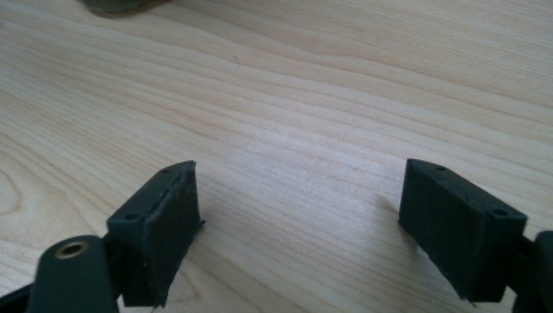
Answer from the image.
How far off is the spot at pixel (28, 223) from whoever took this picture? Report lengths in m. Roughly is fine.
Around 0.10 m
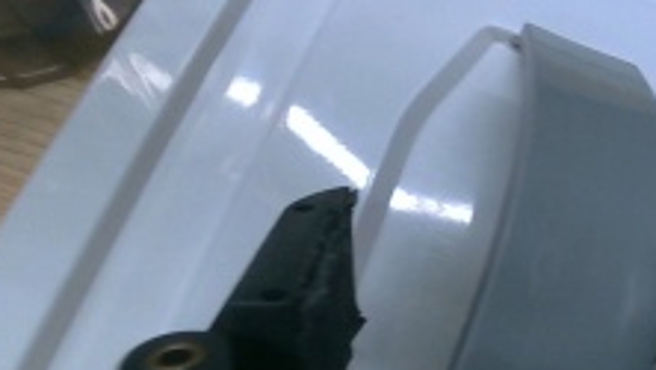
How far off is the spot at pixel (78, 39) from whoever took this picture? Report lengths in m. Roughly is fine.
Around 0.15 m
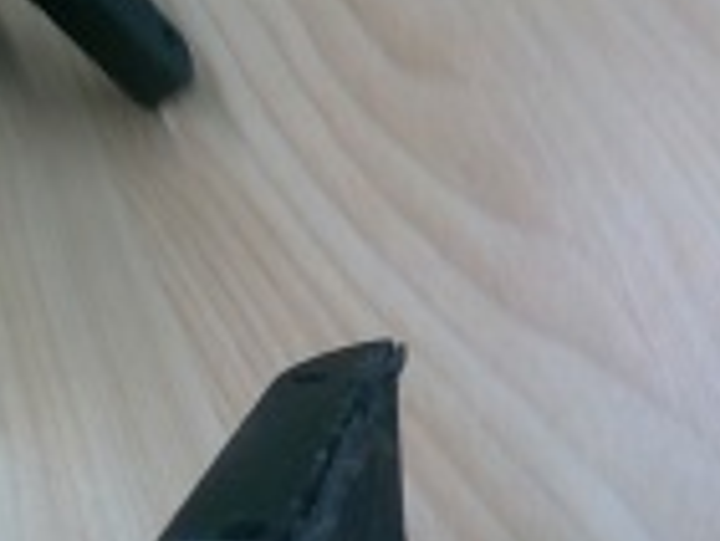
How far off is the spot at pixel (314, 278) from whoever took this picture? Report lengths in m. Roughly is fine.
Around 0.25 m
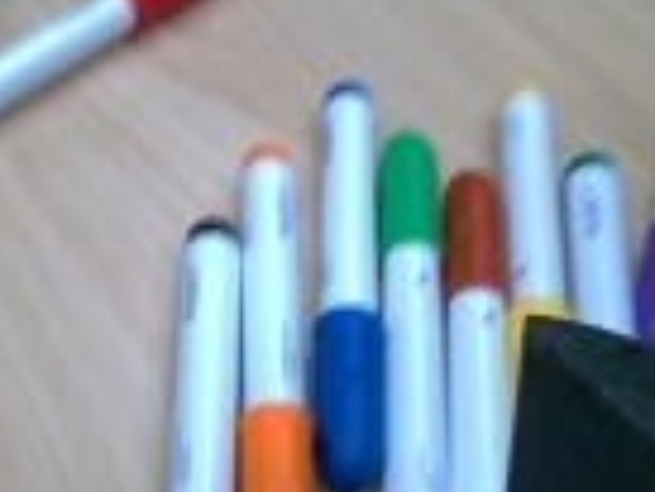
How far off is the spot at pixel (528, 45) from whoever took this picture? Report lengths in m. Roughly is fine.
Around 0.37 m
